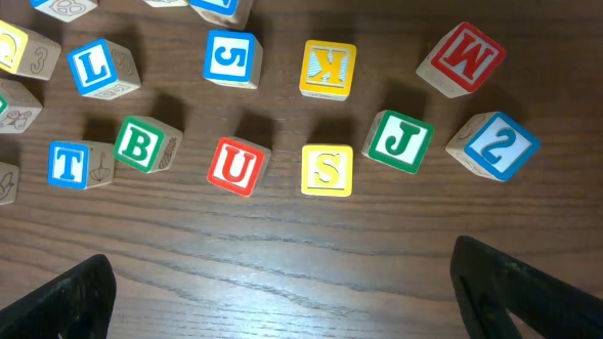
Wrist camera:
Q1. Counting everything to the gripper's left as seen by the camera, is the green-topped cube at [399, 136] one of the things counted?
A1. no

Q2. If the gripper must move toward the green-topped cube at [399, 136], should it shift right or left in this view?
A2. right

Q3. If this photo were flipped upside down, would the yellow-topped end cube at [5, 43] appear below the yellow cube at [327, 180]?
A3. yes

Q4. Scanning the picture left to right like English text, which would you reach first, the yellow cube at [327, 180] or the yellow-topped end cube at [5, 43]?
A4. the yellow-topped end cube

